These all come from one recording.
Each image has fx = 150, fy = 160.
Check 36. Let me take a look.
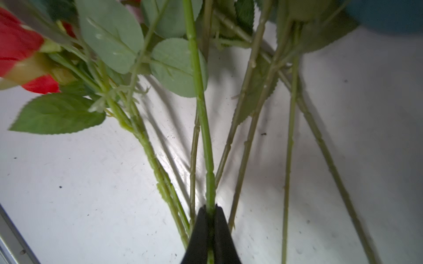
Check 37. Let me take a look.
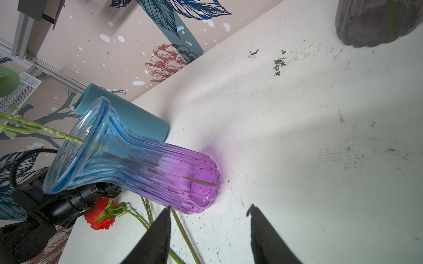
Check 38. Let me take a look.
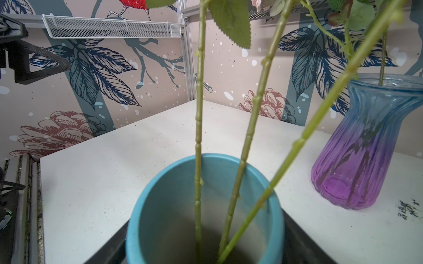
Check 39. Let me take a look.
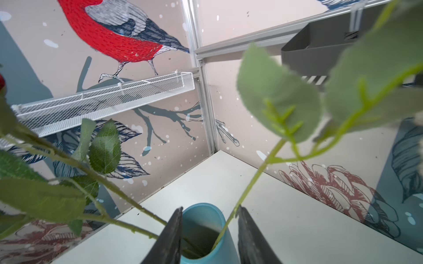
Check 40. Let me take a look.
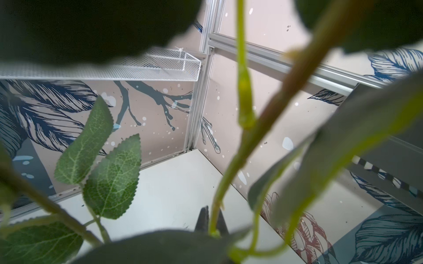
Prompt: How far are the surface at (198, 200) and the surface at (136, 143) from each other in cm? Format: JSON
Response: {"estimate_cm": 41.0}

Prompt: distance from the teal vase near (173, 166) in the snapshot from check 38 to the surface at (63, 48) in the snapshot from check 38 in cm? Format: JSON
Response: {"estimate_cm": 70.0}

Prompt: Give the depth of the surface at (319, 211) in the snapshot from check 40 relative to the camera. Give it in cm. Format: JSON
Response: {"estimate_cm": 37.7}

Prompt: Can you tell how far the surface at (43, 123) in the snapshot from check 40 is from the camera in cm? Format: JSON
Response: {"estimate_cm": 34.2}

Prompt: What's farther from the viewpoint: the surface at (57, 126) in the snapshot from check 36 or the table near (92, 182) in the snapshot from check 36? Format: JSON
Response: {"estimate": "table near (92, 182) in the snapshot from check 36"}

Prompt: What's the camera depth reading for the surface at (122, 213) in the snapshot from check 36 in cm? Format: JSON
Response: {"estimate_cm": 14.6}

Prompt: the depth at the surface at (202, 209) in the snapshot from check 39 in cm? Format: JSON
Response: {"estimate_cm": 21.5}

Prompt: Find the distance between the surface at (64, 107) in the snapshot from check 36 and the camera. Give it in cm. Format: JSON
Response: {"estimate_cm": 10.4}

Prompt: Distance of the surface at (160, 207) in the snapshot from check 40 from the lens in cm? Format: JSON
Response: {"estimate_cm": 42.7}

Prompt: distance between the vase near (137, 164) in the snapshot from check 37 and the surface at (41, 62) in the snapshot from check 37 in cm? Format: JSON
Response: {"estimate_cm": 86.8}

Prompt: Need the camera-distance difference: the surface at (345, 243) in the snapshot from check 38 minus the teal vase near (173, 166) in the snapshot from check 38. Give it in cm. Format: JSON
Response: {"estimate_cm": 15.3}

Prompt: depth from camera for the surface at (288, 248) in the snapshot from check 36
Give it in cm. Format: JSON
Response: {"estimate_cm": 12.0}

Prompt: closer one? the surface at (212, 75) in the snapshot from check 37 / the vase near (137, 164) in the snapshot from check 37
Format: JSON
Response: {"estimate": "vase near (137, 164) in the snapshot from check 37"}

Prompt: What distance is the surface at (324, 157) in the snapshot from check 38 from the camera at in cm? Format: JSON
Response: {"estimate_cm": 30.0}

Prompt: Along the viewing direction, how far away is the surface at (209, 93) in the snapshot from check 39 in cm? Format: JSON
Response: {"estimate_cm": 65.1}

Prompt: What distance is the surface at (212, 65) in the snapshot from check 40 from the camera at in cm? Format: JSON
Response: {"estimate_cm": 53.1}

